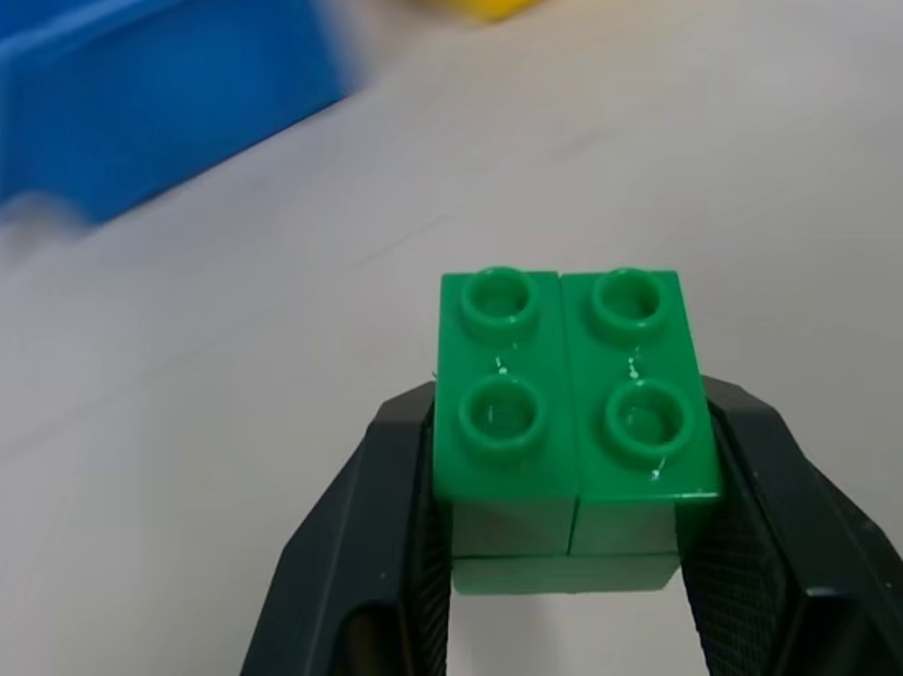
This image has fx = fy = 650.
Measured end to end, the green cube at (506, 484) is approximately 36 mm.
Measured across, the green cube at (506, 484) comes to 16 mm.
